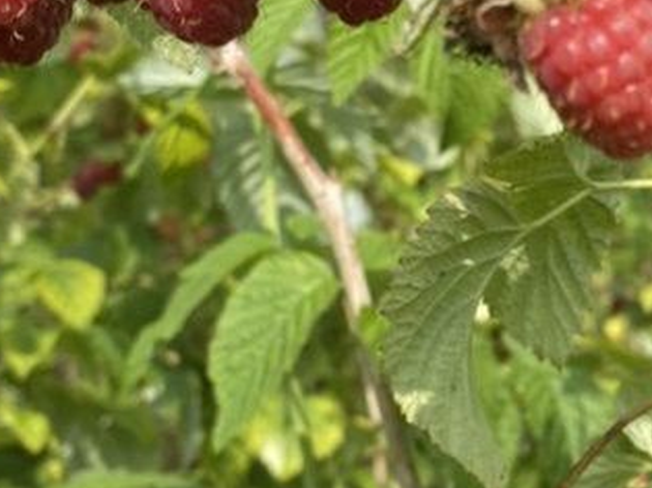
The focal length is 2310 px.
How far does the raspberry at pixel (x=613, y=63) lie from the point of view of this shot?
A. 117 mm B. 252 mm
B
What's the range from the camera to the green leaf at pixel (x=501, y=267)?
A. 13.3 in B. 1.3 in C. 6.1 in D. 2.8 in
A
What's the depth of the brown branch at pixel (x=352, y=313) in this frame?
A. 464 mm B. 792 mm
A
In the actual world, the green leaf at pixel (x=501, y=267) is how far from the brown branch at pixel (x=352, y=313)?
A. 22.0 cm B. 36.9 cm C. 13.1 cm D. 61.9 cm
C
